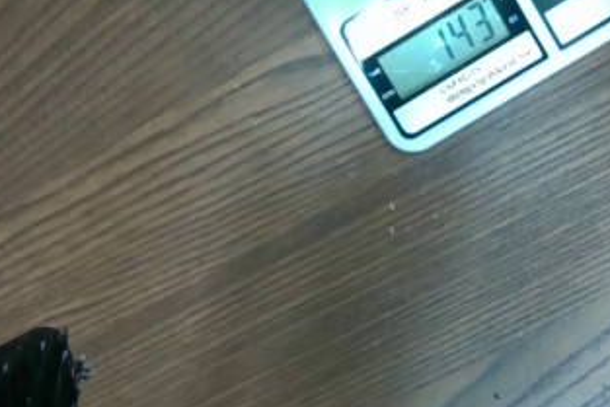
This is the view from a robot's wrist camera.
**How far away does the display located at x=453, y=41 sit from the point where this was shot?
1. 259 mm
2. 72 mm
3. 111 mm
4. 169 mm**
1

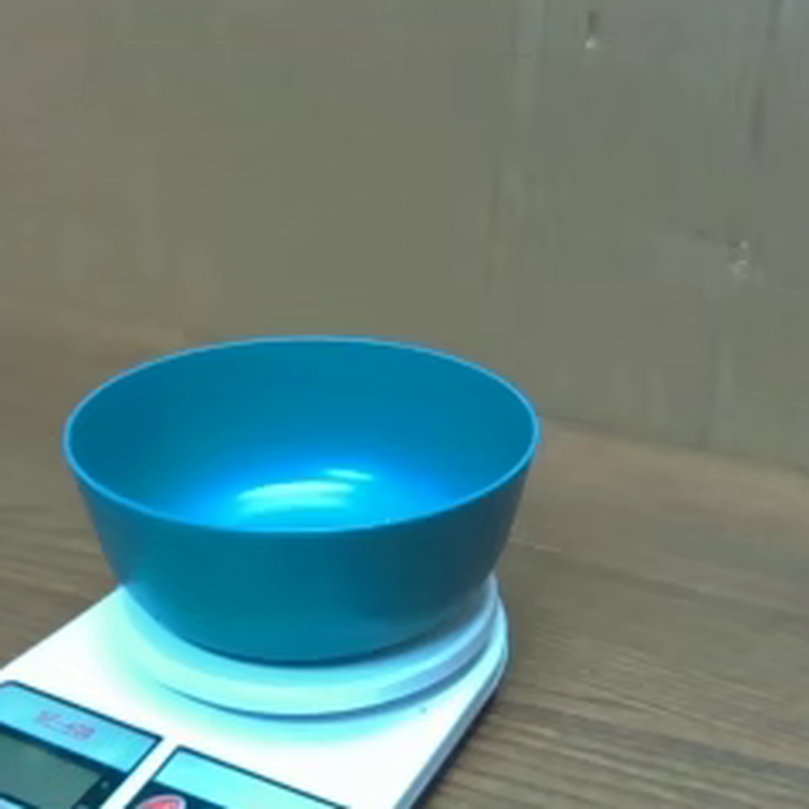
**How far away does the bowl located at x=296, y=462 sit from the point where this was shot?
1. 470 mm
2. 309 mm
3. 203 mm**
1

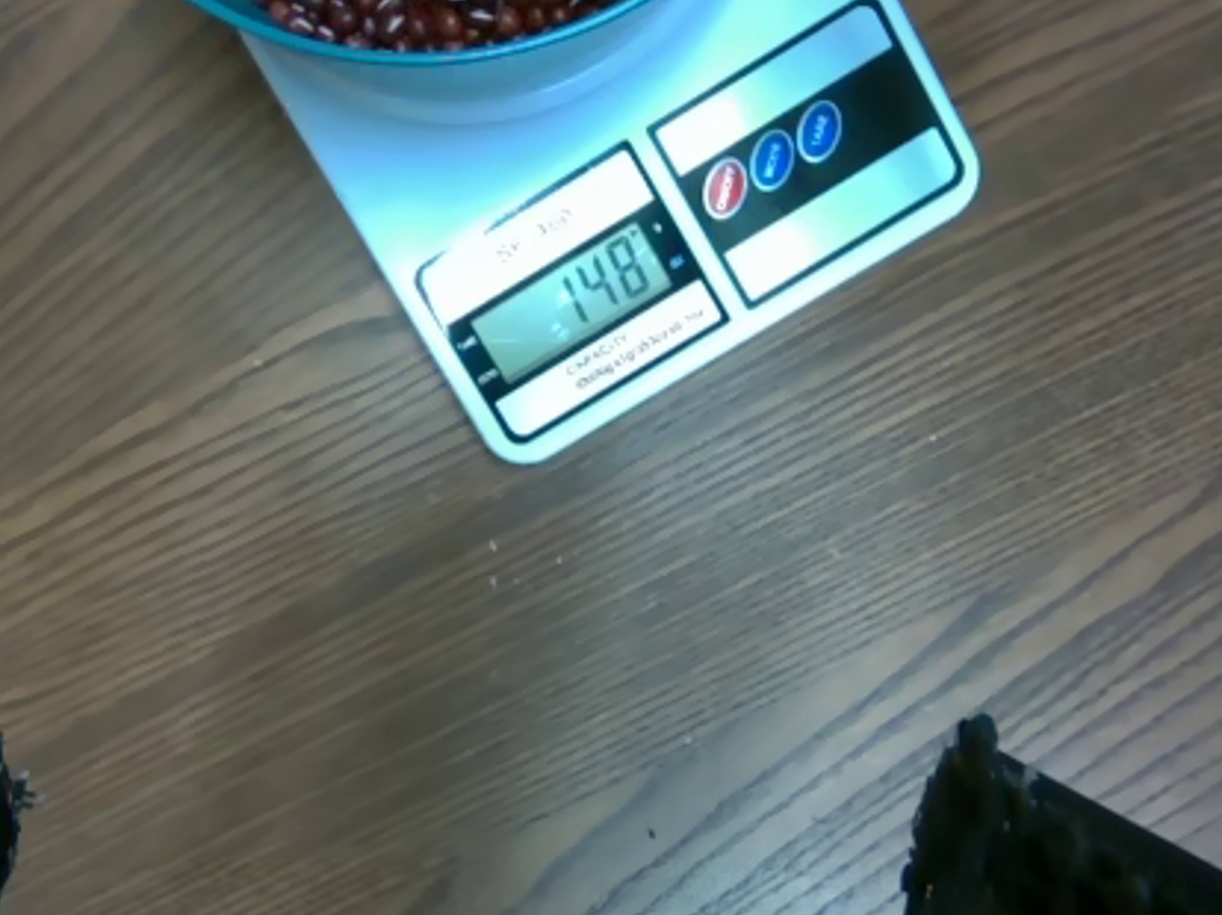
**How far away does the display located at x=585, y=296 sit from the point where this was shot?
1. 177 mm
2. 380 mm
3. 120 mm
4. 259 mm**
4

